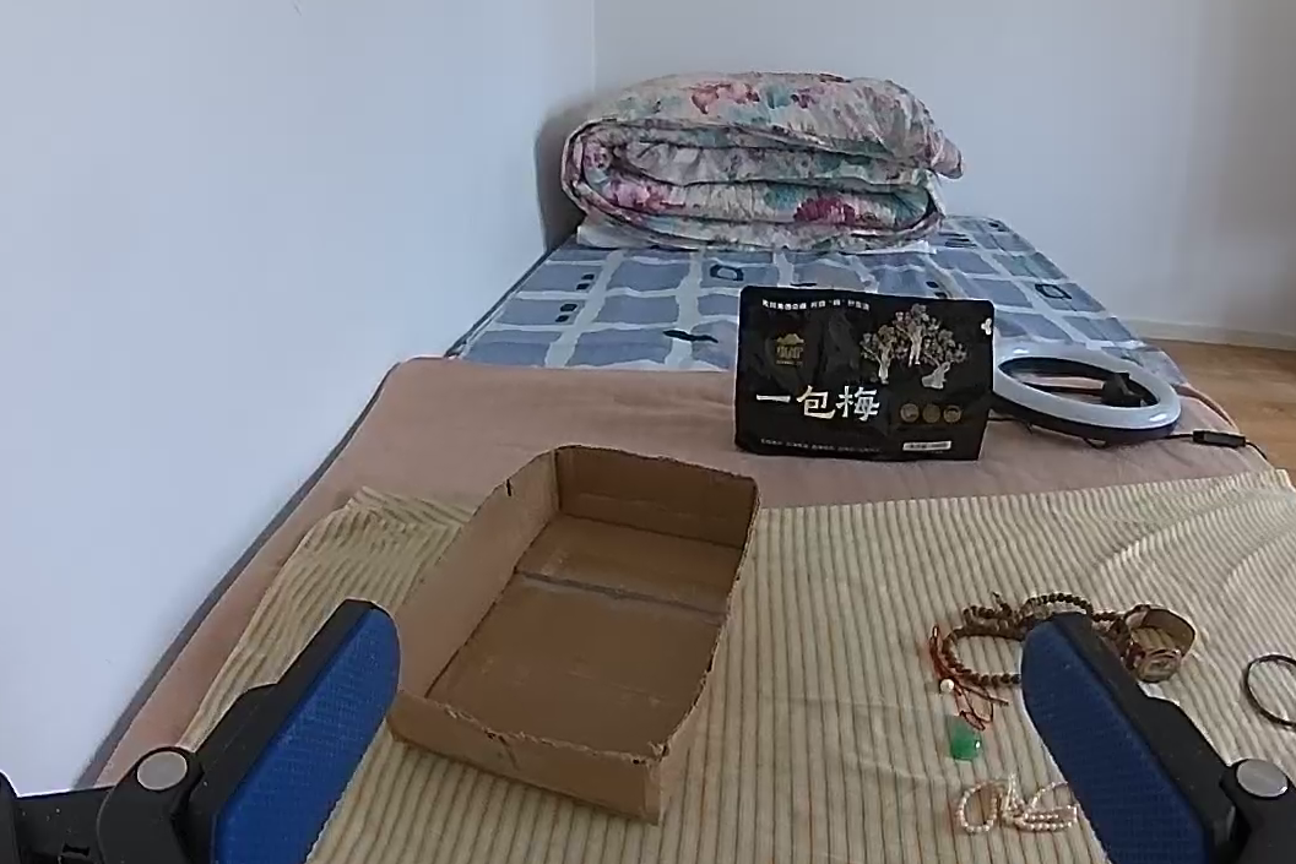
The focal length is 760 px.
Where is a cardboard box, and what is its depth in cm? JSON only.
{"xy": [559, 640], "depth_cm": 46.1}
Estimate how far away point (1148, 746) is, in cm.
7.3
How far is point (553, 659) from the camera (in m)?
0.45
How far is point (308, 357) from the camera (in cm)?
63.6
